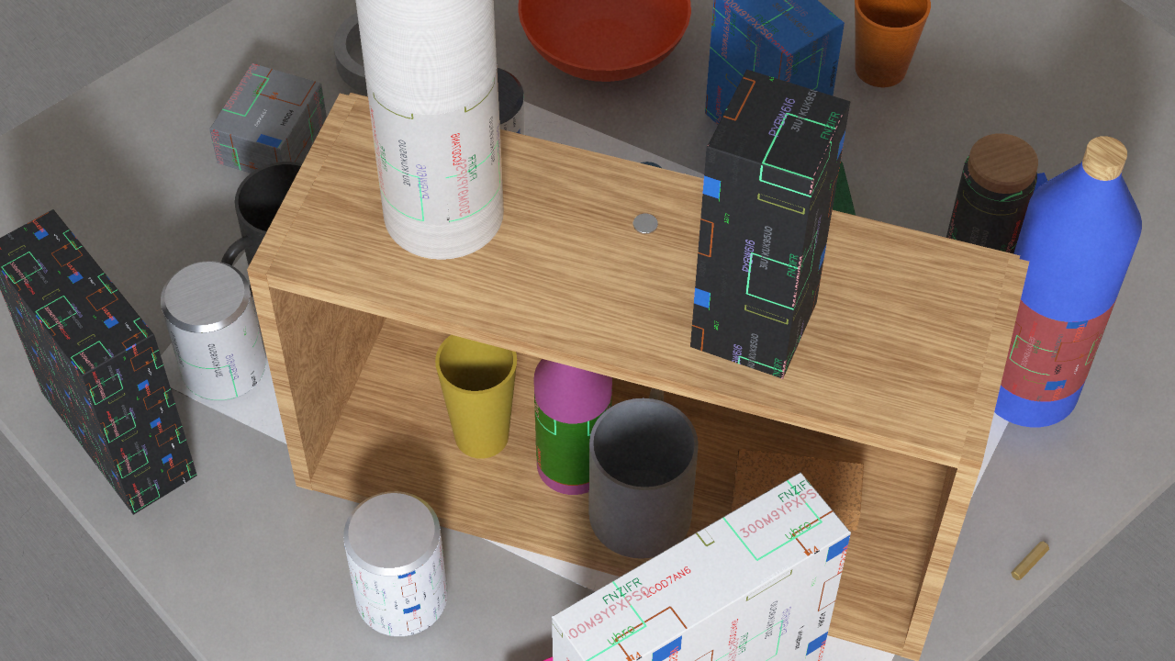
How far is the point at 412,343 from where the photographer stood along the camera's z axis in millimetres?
1710

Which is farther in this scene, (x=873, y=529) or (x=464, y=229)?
(x=873, y=529)

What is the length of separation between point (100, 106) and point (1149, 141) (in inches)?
39.76

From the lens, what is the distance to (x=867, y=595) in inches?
61.78

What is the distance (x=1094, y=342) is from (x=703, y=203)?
1.666ft

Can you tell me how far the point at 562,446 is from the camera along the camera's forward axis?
1.563 metres

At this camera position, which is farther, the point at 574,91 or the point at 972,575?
the point at 574,91

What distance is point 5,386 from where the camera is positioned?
170.2 cm

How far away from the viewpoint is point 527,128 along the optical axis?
187.5 cm

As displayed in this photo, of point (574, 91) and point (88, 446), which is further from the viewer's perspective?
point (574, 91)

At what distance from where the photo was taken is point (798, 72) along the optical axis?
1.745 m

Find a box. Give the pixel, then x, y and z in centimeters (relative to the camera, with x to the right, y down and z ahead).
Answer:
(95, 361), at (-36.9, 2.3, 146.7)

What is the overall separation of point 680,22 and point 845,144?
0.203 metres

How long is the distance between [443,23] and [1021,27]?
0.916m

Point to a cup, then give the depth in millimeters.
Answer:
(477,409), 1568 millimeters

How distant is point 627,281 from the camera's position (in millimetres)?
1394

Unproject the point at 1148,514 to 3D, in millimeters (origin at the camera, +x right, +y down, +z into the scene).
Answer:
(714, 234, 2485)

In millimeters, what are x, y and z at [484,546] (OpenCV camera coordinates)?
(-85, 178, 1612)

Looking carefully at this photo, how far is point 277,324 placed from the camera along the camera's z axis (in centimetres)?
144.8
